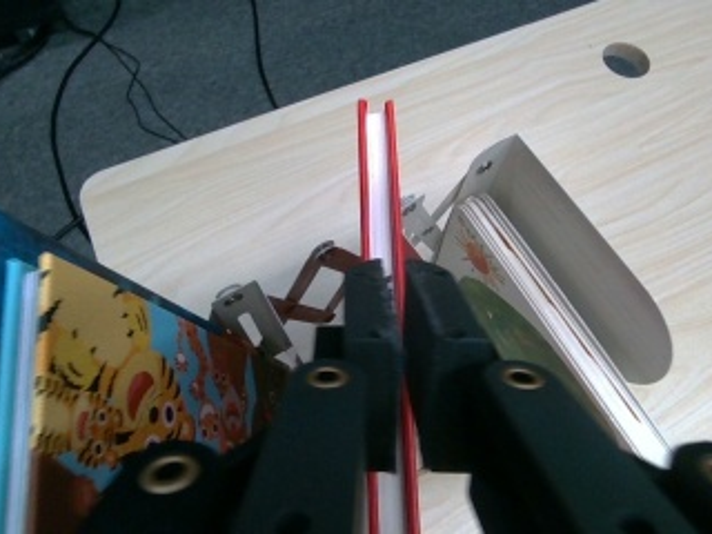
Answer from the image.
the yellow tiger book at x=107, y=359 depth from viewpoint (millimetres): 133
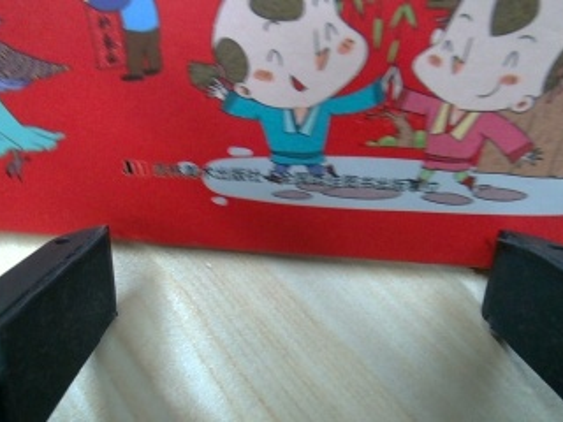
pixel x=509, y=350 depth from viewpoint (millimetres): 89
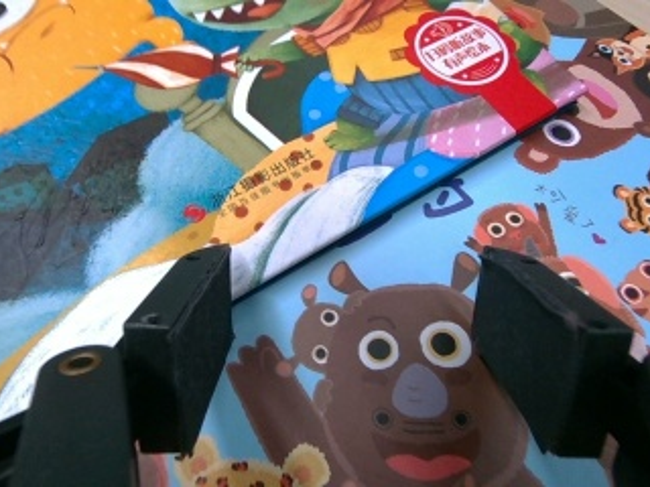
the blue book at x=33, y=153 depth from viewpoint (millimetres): 99
